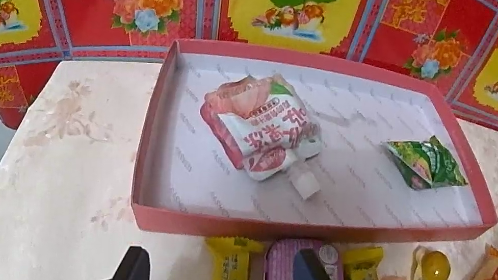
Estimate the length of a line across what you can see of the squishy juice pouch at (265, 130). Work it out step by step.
True span ≈ 9.9 cm
Edges: (232, 82), (311, 194)
Apparent span = sqrt((311 - 232)^2 + (194 - 82)^2) = 137 px
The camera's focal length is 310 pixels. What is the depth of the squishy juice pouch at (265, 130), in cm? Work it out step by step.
Depth = focal length * true span / apparent span = 310 * 9.9 / 137 = 22.4 cm
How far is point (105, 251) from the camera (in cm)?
17.7
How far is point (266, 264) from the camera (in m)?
0.17
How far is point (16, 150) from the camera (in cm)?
21.2
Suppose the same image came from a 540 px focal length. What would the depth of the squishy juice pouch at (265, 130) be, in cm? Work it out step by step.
Depth = focal length * true span / apparent span = 540 * 9.9 / 137 = 39.0 cm
